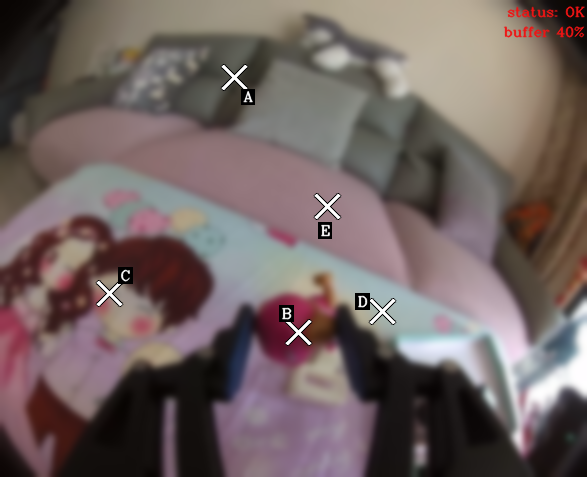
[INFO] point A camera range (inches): 30
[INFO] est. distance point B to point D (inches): 10
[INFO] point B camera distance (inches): 4
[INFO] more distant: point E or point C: point E
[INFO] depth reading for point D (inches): 12
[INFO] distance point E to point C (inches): 17
